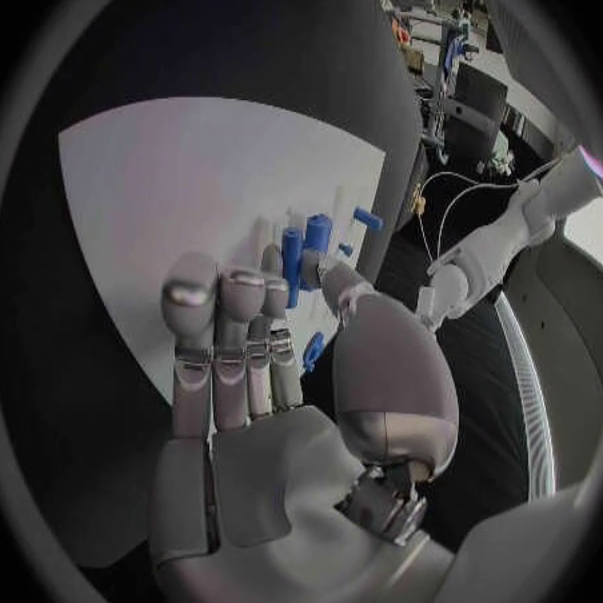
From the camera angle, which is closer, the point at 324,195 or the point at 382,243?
the point at 324,195

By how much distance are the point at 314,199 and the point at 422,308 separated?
0.28 meters

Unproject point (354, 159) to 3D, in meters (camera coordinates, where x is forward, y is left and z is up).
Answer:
(0.194, -0.065, 0.142)

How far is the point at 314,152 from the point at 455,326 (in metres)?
1.97

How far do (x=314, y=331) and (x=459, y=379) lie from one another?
141.3cm

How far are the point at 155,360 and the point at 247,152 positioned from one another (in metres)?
0.13

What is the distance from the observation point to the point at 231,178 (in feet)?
0.33

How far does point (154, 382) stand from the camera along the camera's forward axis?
10.7 centimetres

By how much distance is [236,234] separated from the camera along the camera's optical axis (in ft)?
0.40

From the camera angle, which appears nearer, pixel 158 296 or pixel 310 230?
pixel 158 296

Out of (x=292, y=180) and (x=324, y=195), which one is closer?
(x=292, y=180)

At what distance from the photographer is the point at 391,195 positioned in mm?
413

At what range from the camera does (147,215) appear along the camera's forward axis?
0.228 ft

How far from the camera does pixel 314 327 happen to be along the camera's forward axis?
0.34 m

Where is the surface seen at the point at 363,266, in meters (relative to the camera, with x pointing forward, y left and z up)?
(0.456, -0.163, 0.075)

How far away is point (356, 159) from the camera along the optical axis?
0.20 meters

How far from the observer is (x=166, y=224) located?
8.0 cm

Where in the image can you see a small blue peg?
(292, 262)
